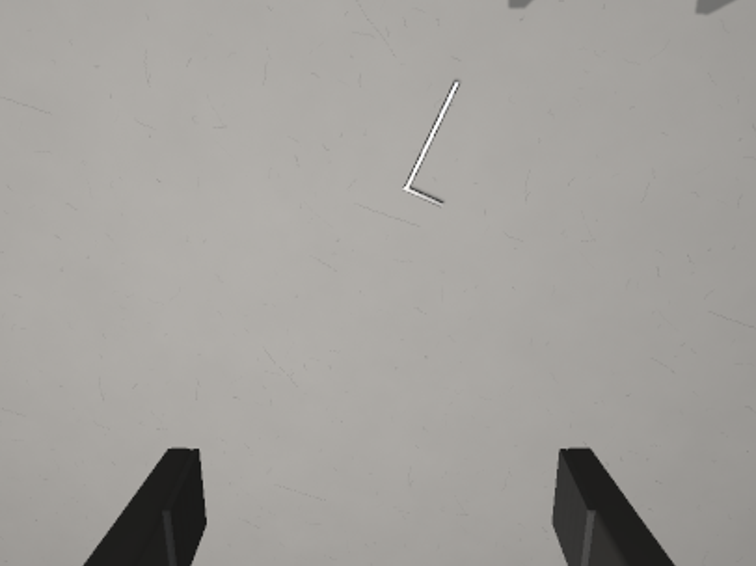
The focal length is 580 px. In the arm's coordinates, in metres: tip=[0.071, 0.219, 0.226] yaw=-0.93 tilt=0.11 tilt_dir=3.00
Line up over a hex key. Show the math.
Hex key: pixel (427, 146)
Spot straight below the gripper: (414, 143)
Error right in the picture ≈ 0.008 m
Error up in the picture ≈ -0.001 m
Picture right, in the arm's axes = (cos(yaw), sin(yaw)) = (cos(-0.93), sin(-0.93)) = (0.598, -0.802)
Picture up, in the arm's axes = (-sin(yaw), cos(yaw)) = (0.802, 0.598)
Move = error right × picture right + error up × picture up = 0.008 × (0.598, -0.802) + (-0.001) × (0.802, 0.598) = (0.004, -0.007) m
New position = tip + move = (0.071, 0.219) + (0.004, -0.007) = (0.075, 0.212) m
Length of the move = √(0.004² + (-0.007)²) = 0.008 m
Lined up already (within 0.02 m)? 0.008 < 0.02, so yes
